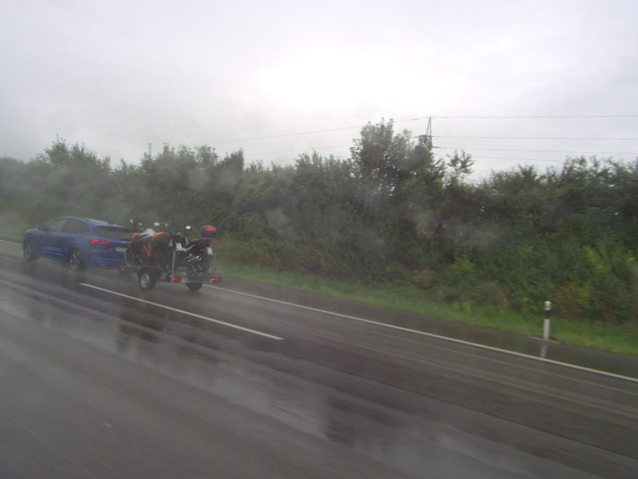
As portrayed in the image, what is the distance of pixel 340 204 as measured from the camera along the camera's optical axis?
22598 mm

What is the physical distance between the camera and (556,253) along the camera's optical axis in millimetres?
16672

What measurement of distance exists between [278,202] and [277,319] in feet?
55.3

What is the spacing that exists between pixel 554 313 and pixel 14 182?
47921mm

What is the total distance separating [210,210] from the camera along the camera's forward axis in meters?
26.6

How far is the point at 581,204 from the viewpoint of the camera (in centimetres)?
1783

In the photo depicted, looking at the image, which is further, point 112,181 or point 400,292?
point 112,181

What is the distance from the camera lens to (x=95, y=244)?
10918 millimetres

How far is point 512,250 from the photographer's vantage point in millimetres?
16682

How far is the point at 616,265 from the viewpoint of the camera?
14.6m

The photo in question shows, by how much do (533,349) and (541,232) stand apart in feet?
20.7

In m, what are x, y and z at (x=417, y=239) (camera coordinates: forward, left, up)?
(20.20, -4.99, -0.02)

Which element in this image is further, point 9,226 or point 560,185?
point 9,226

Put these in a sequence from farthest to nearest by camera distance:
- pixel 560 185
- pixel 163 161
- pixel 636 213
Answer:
1. pixel 163 161
2. pixel 560 185
3. pixel 636 213

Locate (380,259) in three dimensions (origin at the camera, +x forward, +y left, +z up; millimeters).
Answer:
(18823, -2909, -926)

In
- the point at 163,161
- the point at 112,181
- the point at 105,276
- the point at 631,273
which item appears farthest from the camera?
the point at 112,181

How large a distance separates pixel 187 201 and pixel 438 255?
18.5 meters

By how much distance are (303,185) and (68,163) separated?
29.7 metres

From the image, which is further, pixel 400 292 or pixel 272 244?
pixel 272 244

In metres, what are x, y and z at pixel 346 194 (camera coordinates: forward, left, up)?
(23.79, -1.64, 2.61)

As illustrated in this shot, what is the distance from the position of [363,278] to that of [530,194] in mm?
8393

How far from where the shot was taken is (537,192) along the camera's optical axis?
1769 centimetres

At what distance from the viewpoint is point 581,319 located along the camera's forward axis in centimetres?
1359
